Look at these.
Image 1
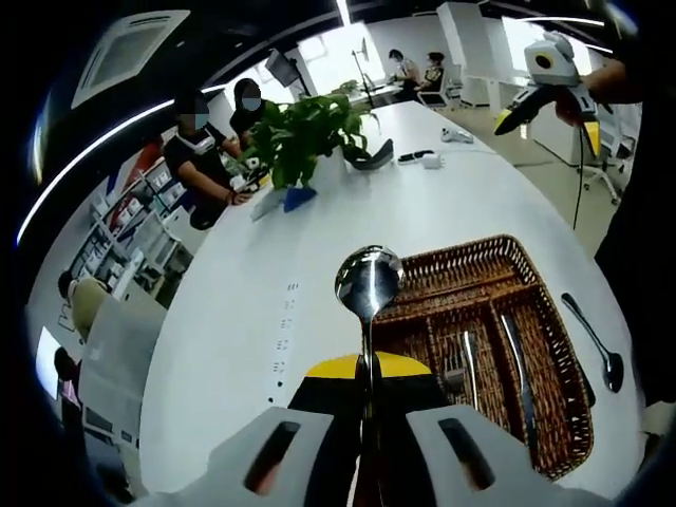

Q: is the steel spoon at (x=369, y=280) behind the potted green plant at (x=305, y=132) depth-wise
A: Nope.
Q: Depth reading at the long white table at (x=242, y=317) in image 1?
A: 42.6 centimetres.
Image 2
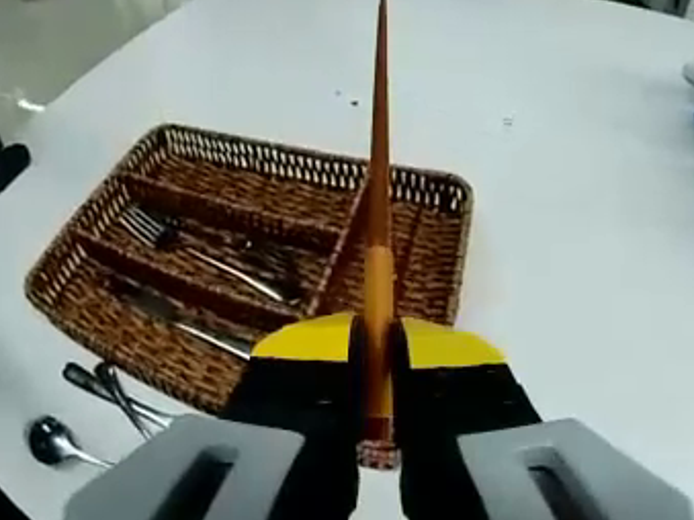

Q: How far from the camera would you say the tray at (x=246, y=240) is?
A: 40.0 centimetres.
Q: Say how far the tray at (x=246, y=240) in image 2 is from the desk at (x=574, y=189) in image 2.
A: 35.2 centimetres.
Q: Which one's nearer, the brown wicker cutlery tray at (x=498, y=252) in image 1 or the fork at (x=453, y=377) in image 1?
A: The fork.
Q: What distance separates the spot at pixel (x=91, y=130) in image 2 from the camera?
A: 52.4 centimetres.
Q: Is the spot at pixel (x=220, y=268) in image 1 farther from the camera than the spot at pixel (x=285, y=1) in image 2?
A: Nope.
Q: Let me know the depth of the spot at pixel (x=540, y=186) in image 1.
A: 136.4 centimetres.
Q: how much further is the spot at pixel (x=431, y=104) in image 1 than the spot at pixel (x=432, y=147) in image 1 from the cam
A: 145.9 centimetres.
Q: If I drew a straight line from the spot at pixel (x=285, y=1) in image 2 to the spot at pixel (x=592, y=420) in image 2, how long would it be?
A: 86.7 centimetres.
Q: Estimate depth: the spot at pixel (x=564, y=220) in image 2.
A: 41.4 centimetres.
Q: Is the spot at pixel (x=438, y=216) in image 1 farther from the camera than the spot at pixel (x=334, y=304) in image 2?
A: Yep.
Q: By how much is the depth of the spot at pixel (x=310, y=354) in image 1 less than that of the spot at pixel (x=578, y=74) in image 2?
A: 23.8 centimetres.
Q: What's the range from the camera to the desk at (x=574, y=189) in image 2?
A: 43.4 centimetres.
